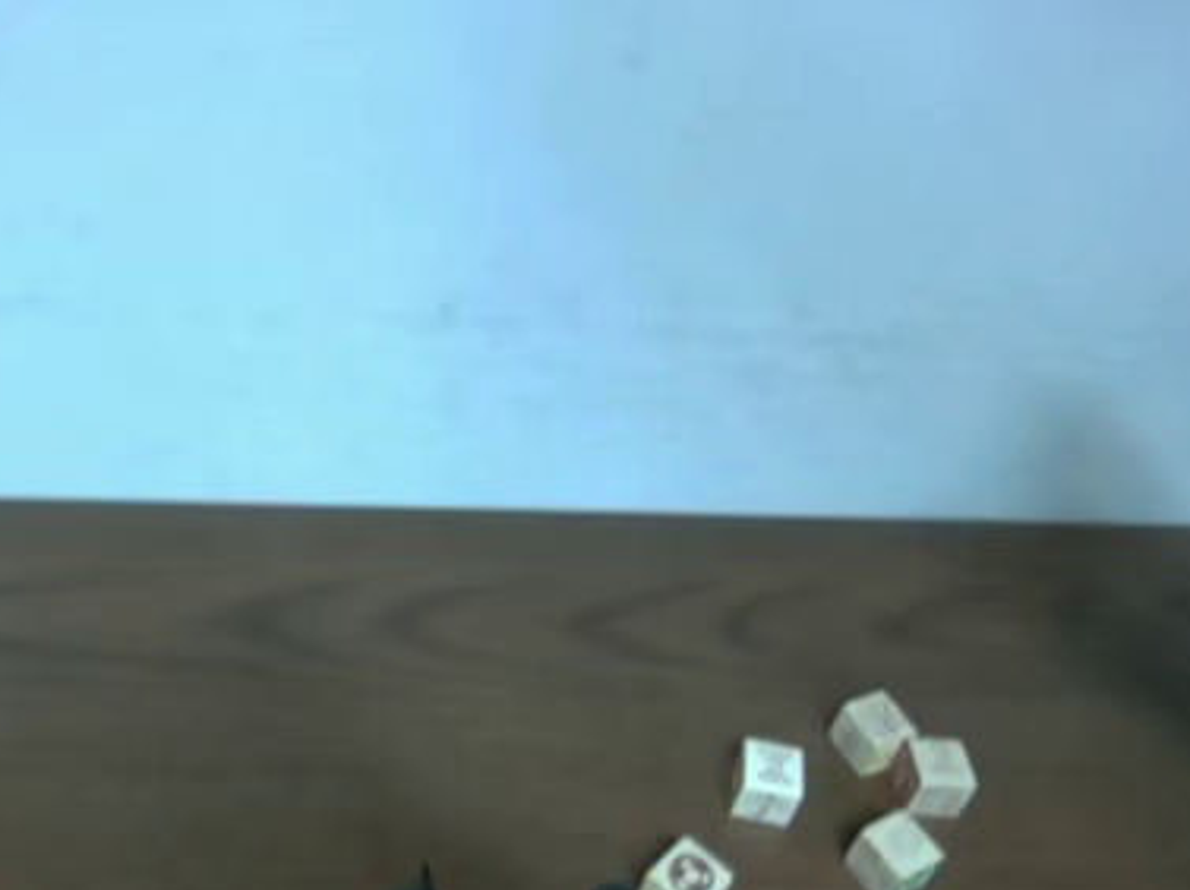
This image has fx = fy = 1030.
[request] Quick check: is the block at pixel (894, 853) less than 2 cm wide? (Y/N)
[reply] N
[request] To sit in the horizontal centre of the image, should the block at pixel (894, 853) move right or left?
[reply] left
